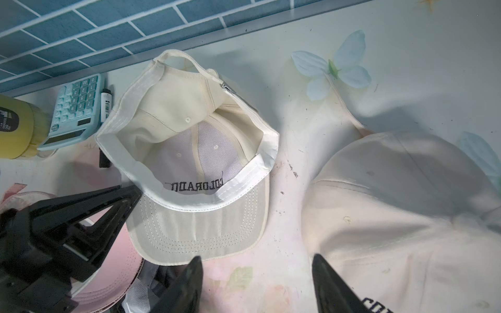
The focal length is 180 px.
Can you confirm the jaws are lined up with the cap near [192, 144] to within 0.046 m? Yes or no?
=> No
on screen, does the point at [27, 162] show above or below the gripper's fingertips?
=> Above
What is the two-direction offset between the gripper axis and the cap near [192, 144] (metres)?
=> Left: 0.109 m / down: 0.024 m
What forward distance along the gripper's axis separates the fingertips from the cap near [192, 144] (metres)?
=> 0.226 m
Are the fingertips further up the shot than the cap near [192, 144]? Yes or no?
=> No
